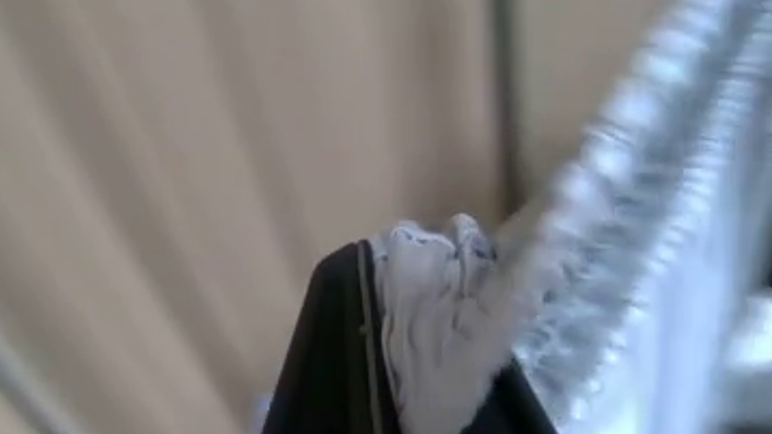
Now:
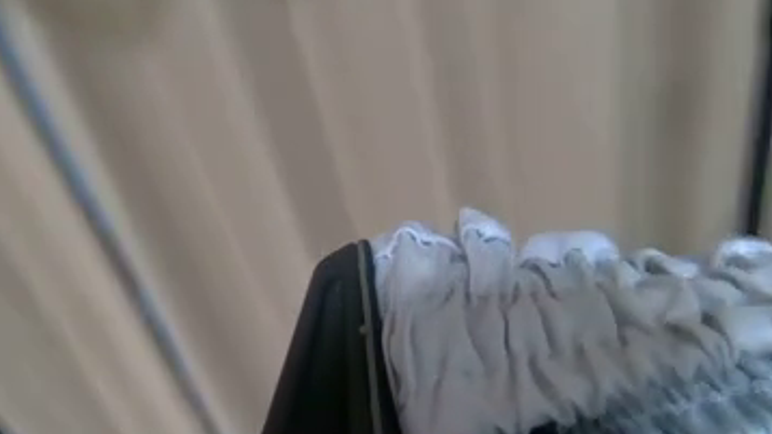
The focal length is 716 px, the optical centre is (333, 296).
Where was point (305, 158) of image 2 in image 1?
[88, 124]
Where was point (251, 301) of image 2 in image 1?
[58, 280]
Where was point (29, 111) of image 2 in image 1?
out of view
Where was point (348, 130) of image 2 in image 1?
[128, 91]
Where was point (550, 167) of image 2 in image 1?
[332, 109]
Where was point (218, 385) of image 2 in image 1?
[39, 372]
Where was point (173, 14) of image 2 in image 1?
out of view
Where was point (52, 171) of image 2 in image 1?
out of view
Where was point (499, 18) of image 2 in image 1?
out of view
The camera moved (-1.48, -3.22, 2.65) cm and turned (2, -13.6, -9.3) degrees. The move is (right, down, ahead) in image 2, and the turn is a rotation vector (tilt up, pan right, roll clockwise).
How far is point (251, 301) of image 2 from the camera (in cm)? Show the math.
Same point in image 1: (58, 280)
Lens distortion: small
Without the rotation = (58, 280) rotated by (-2, 13.6, 9.3) degrees = (243, 277)
Shift in y = 277 - 301 = -24 px
Pixels from centre = 277 - 296 = -19 px
Depth = (focal length * move down - pixels from centre * move ahead) / shift = (716 * (-3.22) - (-19) * 2.65) / (-24) = (-2305.52 - (-50.35)) / (-24) = -2255.17 / (-24) = 94.0 cm
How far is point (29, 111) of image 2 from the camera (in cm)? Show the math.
Same point in image 1: out of view, so can't triangulate
Depth by eye ≈ 68.5 cm
